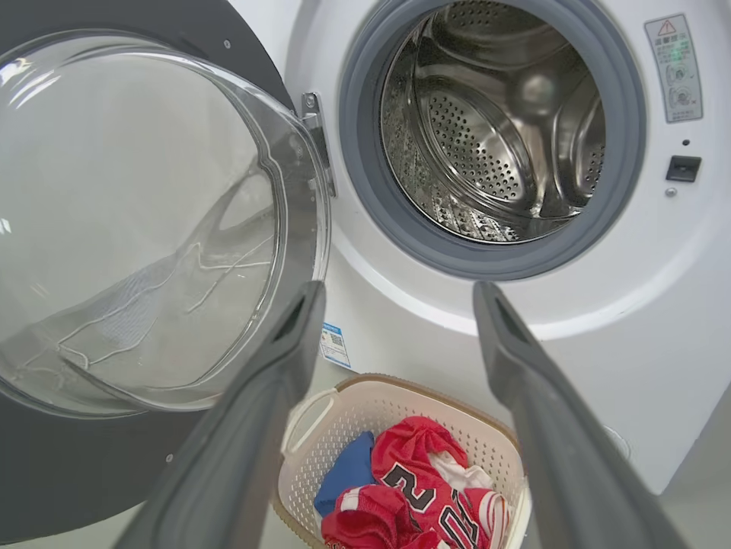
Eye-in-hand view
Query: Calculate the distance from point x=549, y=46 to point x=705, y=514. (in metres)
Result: 0.757 metres
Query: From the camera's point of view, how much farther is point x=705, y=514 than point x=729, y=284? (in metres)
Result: 0.174 metres
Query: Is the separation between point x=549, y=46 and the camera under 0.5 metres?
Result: no
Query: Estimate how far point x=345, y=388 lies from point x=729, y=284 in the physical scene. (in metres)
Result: 0.481 metres
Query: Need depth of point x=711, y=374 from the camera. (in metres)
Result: 0.357 metres
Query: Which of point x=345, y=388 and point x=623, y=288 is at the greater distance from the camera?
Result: point x=345, y=388
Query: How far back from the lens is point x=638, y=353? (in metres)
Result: 0.391 metres
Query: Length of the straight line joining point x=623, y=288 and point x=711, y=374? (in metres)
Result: 0.124 metres
